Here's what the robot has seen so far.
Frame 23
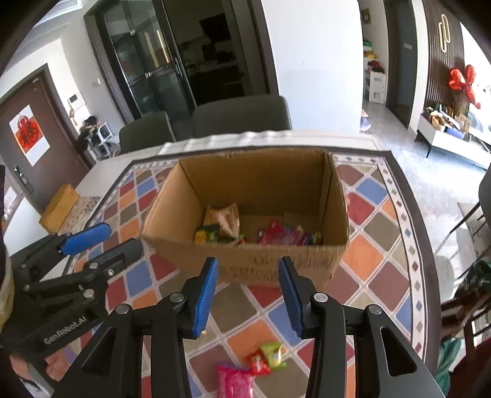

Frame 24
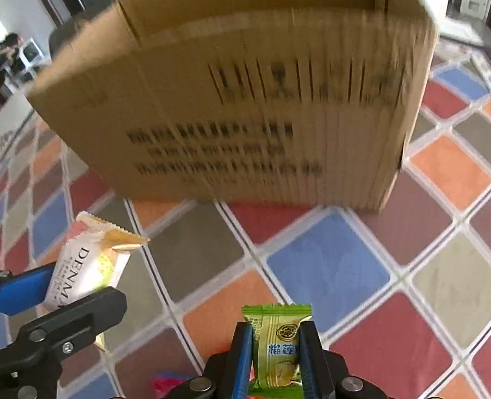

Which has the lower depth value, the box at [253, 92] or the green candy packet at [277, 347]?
The green candy packet.
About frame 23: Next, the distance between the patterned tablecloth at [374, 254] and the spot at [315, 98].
Approx. 118.8 centimeters.
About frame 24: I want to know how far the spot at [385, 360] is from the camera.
Approx. 14.8 centimeters.
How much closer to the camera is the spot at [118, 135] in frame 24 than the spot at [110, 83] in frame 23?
93.9 centimeters.
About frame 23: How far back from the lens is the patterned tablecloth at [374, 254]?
Approx. 26.9 centimeters.
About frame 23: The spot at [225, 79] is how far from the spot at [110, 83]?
Approx. 206.9 centimeters.
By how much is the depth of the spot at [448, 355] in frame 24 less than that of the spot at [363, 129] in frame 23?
125.9 centimeters.
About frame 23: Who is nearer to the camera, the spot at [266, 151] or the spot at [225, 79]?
The spot at [266, 151].
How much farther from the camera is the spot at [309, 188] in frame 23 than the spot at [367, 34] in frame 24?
18.9 centimeters.
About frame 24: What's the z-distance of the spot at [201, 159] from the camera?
Approx. 20.8 centimeters.
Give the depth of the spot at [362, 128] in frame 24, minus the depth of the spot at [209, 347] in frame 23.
-8.4 centimeters.
